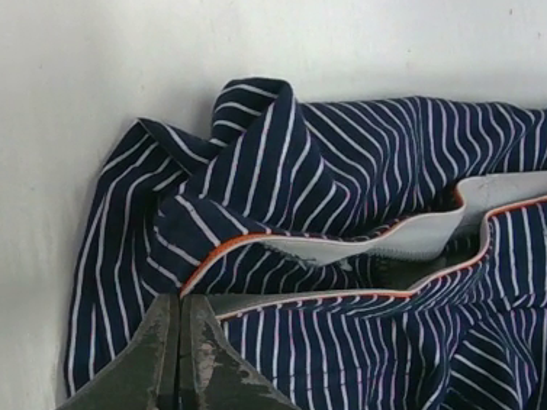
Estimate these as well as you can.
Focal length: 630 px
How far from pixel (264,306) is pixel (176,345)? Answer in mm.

87 millimetres

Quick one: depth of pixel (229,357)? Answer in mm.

102 millimetres

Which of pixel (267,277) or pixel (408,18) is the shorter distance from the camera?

pixel (267,277)

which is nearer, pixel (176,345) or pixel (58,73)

pixel (176,345)

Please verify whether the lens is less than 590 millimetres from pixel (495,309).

yes

